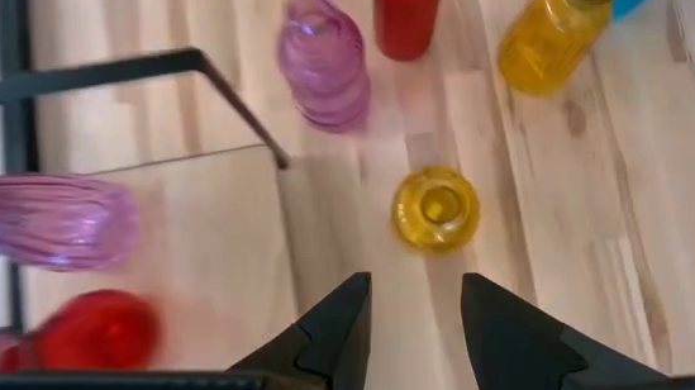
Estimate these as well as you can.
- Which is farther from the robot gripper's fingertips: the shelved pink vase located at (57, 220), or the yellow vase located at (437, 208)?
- The shelved pink vase.
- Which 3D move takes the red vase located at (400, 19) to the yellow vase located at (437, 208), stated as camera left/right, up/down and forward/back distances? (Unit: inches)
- Right: 0.8 inches; down: 5.6 inches; back: 1.9 inches.
